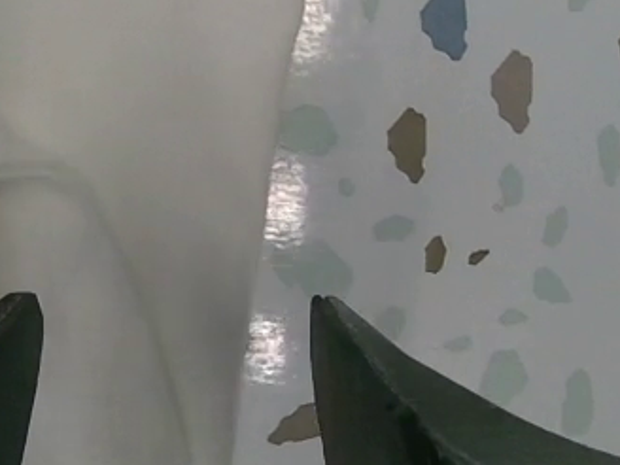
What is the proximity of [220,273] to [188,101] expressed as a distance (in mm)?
45

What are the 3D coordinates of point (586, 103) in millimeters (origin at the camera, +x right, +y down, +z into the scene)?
(73, -35, 204)

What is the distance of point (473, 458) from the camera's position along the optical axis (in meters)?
0.074

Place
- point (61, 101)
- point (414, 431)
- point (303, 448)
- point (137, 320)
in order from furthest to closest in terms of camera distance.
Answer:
point (303, 448) → point (137, 320) → point (61, 101) → point (414, 431)

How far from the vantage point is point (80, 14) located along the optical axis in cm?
16.4

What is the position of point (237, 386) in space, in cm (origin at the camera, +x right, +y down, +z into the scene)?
(-2.0, 4.2, 20.1)

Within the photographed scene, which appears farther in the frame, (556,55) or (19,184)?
(556,55)

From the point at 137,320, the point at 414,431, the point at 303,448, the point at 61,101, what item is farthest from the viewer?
the point at 303,448

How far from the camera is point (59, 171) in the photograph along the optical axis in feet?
0.566

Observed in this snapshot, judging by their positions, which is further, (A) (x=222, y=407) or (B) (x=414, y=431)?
(A) (x=222, y=407)

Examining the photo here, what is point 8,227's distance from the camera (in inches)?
6.82

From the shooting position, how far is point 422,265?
205mm

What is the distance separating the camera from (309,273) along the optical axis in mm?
197

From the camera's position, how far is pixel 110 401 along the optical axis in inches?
7.60

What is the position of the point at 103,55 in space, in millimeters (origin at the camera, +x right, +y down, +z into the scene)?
(-49, -42, 168)

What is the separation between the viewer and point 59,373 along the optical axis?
187 millimetres

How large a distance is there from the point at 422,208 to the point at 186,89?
0.070 m

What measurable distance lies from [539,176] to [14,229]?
0.454 feet

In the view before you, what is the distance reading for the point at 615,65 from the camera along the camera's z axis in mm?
203

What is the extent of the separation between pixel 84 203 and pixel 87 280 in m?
0.020

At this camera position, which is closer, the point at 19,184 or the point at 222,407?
the point at 19,184

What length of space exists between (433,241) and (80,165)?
0.095m

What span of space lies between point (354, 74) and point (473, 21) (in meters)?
0.033
